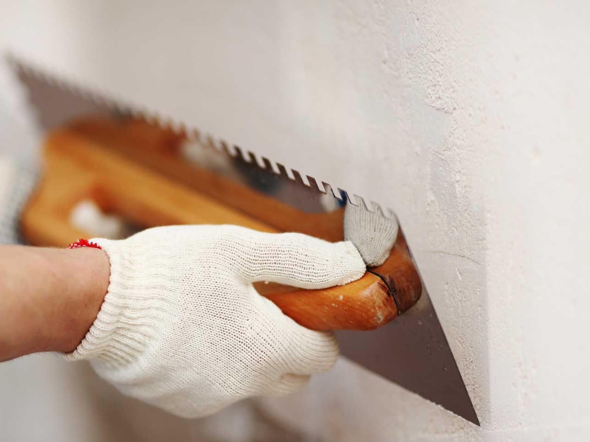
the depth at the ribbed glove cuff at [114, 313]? 18.2 inches
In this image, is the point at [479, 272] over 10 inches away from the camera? yes
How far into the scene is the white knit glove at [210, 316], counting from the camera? 18.9 inches
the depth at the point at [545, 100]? 18.6 inches
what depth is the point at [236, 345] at 19.3 inches
